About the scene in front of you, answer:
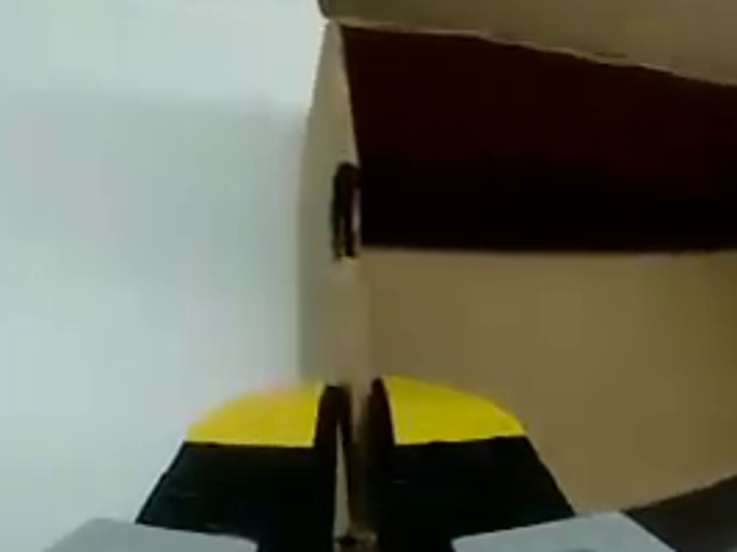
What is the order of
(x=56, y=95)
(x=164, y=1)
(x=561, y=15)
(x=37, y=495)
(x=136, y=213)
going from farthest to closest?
(x=164, y=1), (x=56, y=95), (x=136, y=213), (x=561, y=15), (x=37, y=495)

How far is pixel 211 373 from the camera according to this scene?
0.662 ft

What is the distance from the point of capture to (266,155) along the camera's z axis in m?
0.259

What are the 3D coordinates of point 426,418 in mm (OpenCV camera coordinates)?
(10, 25, 101)

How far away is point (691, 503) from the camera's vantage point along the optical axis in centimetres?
20.6

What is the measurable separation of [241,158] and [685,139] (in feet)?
0.656

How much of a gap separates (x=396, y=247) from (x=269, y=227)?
0.053 metres

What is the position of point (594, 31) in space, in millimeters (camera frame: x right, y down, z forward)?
(92, -93, 207)

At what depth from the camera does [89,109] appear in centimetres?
25.0

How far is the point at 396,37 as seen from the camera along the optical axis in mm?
180

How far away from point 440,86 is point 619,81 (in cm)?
7.2

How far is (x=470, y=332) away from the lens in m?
0.222

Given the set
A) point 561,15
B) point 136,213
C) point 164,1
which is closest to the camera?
point 561,15

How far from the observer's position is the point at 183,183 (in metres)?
0.241

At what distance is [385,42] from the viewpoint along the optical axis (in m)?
0.181

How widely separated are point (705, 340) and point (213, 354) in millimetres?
210

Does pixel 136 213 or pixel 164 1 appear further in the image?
pixel 164 1

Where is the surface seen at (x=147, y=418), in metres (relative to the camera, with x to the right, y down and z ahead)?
(-0.074, 0.052, 0.188)

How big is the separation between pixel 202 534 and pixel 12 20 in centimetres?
32.1

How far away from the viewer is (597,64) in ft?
0.637

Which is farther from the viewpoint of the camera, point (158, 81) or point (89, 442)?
point (158, 81)

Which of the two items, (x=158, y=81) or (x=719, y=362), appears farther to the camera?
(x=158, y=81)

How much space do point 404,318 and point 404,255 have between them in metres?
0.028
